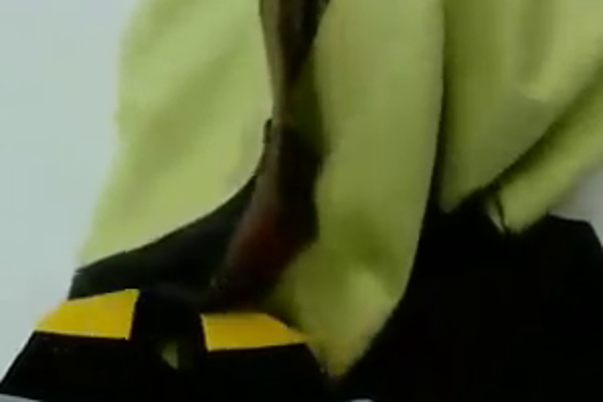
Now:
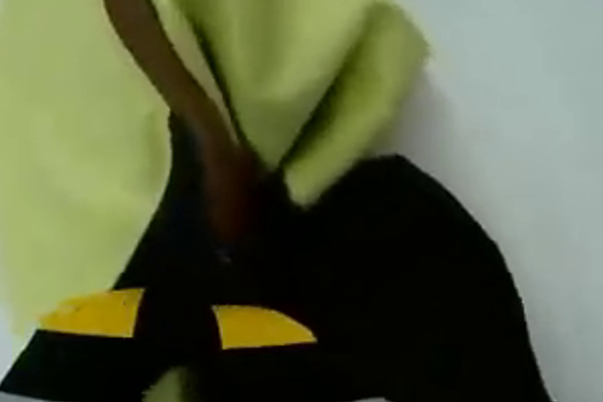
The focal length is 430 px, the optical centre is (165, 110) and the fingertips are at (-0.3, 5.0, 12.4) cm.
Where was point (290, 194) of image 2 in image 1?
[502, 214]
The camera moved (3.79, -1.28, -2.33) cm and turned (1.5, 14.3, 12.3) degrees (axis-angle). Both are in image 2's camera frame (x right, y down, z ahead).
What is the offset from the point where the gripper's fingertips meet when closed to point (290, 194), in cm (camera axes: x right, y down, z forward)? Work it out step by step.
Match in image 1: (502, 214)
Lens distortion: too large to triangulate
Estimated depth ~ 13.0 cm
Right of the camera ~ 3.9 cm
Down from the camera ~ 2.7 cm
Offset = (right, down, depth) - fingertips = (3.9, 2.7, 13.0) - (-0.3, 5.0, 12.4) = (4.2, -2.3, 0.6) cm
Between the fingers? no
